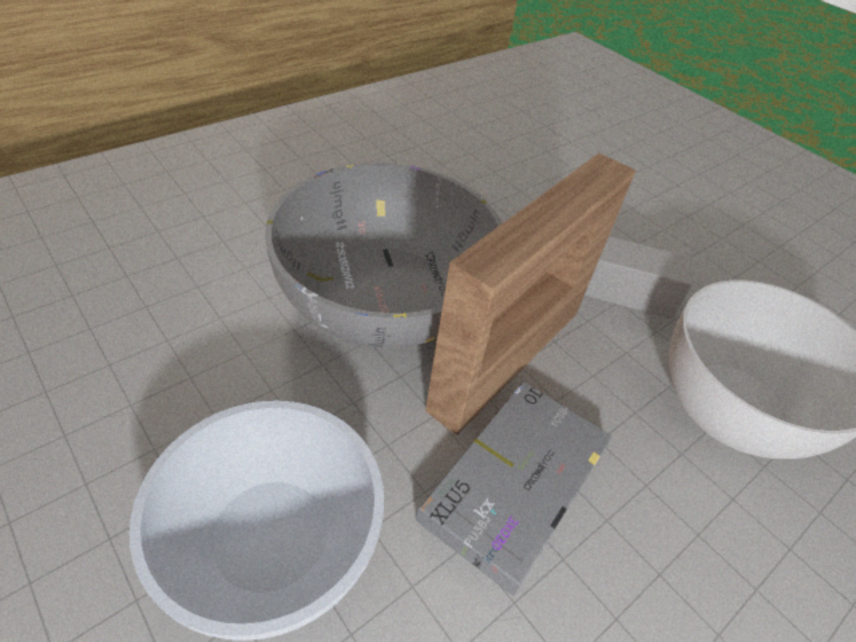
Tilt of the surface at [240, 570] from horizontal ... 0°
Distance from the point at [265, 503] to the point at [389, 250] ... 21.9 cm
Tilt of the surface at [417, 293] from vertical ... 90°
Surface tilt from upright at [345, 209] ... 26°
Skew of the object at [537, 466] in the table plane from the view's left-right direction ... 53°
